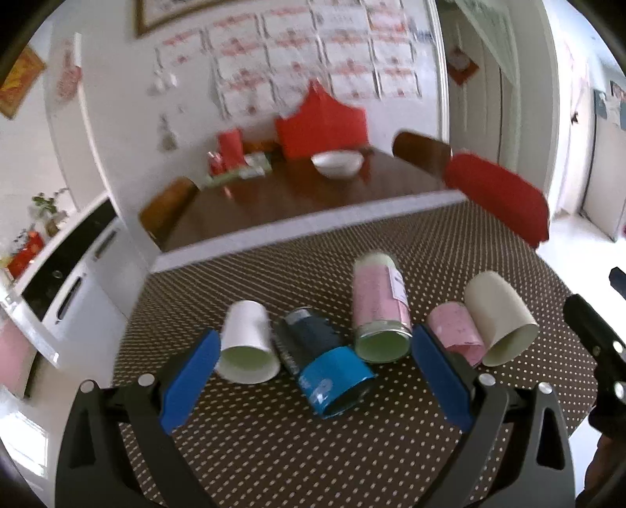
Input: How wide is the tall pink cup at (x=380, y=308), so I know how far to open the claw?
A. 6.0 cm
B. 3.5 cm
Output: A
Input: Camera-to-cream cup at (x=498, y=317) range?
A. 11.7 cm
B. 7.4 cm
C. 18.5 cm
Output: C
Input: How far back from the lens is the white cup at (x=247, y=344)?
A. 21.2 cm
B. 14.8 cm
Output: A
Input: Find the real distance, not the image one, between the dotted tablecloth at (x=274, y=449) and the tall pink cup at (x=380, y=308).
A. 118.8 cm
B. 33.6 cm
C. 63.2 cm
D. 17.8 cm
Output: D
